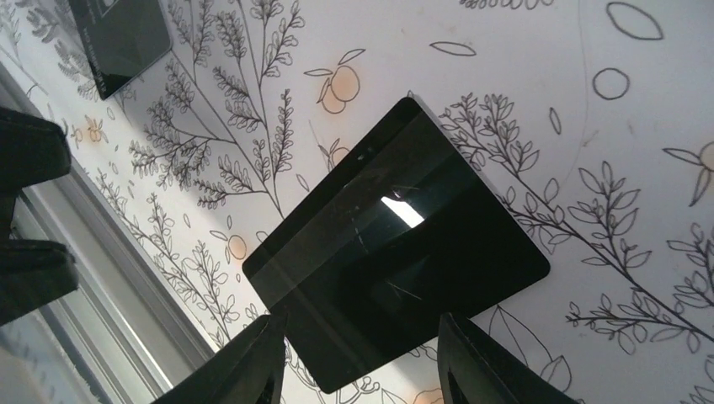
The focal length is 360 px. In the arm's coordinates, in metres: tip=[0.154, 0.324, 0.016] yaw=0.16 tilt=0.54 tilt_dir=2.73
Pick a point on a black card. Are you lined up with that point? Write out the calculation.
Black card: at (125, 37)
Going straight down, the gripper lands at: (383, 316)
Error right in the picture ~ -0.109 m
Error up in the picture ~ 0.092 m
Picture right, in the arm's axes = (cos(yaw), sin(yaw)) = (cos(0.16), sin(0.16)) = (0.987, 0.159)
Picture up, in the arm's axes = (-sin(yaw), cos(yaw)) = (-0.159, 0.987)
Move = error right * picture right + error up * picture up = -0.109 * (0.987, 0.159) + 0.092 * (-0.159, 0.987) = (-0.122, 0.073) m
New position = tip + move = (0.154, 0.324) + (-0.122, 0.073) = (0.032, 0.397) m
Distance to move = sqrt((-0.122)**2 + 0.073**2) = 0.142 m
Lined up (within 0.02 m)? 0.142 >= 0.02, so no
